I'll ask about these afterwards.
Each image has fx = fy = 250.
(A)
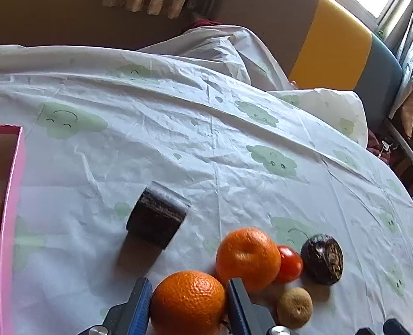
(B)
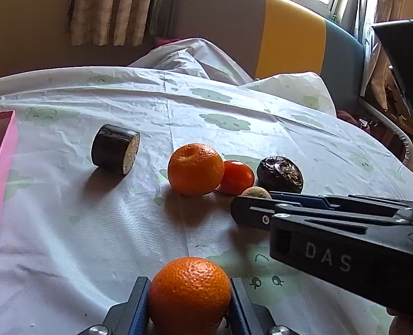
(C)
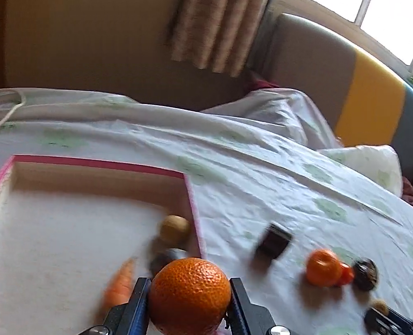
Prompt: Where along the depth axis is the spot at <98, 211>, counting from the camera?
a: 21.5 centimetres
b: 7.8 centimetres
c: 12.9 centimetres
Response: a

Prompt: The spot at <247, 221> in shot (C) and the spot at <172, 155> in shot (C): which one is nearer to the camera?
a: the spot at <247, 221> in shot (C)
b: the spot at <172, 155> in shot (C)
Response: a

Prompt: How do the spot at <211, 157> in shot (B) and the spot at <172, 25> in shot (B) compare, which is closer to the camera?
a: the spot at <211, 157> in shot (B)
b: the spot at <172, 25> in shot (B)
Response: a

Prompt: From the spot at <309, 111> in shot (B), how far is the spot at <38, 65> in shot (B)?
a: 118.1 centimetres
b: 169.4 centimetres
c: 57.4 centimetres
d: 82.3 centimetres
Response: a

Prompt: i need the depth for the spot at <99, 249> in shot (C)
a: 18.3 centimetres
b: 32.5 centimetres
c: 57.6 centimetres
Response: a

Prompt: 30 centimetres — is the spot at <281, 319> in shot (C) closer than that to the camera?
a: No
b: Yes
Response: b

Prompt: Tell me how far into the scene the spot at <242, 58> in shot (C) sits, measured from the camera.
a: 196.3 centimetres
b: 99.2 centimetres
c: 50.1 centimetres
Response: b

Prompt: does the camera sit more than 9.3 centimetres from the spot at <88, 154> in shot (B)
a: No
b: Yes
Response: b

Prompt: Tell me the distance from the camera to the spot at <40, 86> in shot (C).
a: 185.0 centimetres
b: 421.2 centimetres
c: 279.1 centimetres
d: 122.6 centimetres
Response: d

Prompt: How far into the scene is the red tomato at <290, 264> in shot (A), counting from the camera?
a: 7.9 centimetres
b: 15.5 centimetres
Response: b

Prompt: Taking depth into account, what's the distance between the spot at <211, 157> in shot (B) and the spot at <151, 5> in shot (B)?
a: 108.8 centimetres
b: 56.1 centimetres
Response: a

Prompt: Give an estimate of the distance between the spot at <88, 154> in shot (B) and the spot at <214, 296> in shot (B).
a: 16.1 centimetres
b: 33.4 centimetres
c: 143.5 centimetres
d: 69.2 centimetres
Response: a

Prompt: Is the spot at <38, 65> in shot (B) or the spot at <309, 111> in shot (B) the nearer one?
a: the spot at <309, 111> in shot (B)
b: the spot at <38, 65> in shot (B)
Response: a

